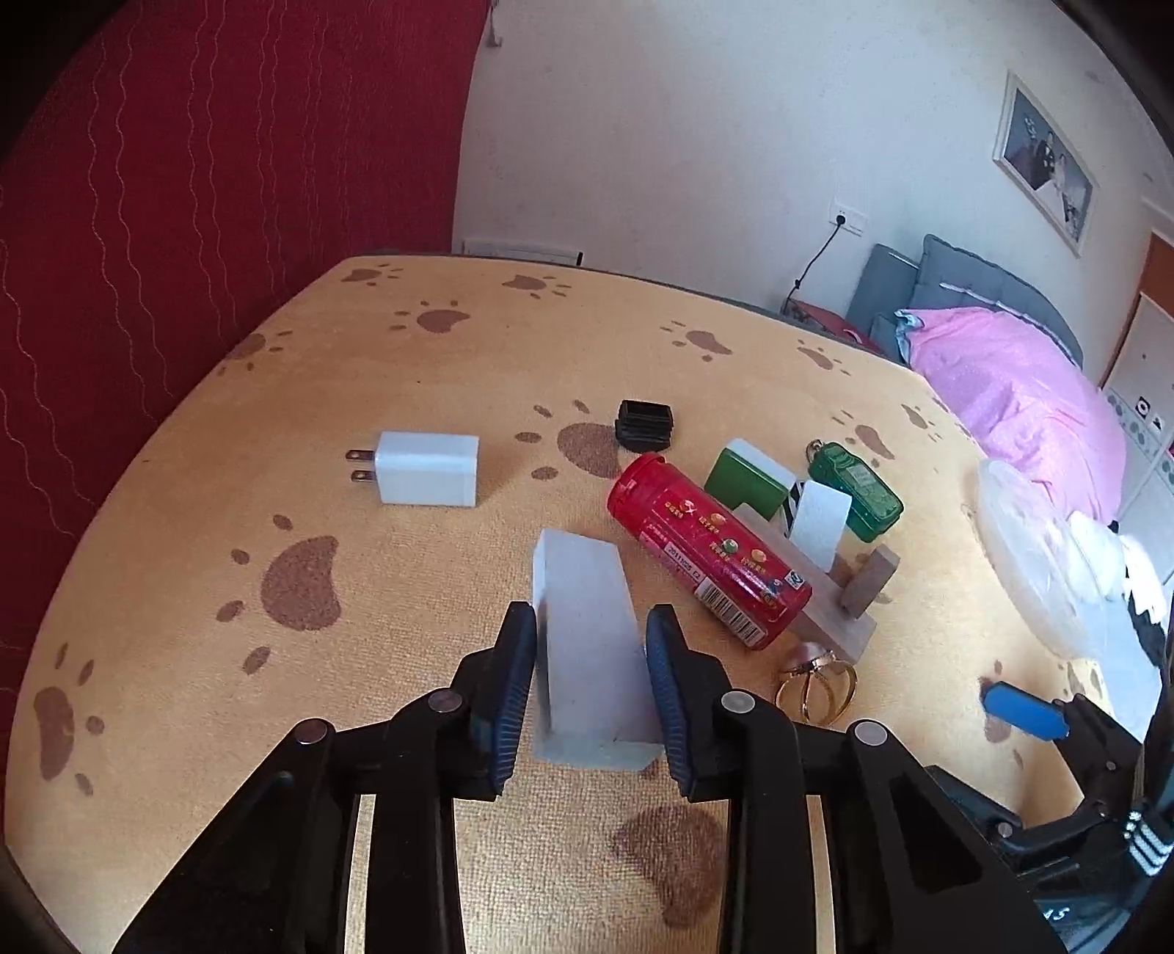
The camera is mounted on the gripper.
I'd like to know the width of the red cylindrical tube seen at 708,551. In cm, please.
3 centimetres
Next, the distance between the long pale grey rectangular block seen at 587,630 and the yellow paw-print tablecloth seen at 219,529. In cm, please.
17 centimetres
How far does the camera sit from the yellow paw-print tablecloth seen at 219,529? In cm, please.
15 centimetres
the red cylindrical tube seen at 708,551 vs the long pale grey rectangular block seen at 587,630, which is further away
The red cylindrical tube
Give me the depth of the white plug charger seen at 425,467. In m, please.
0.17 metres
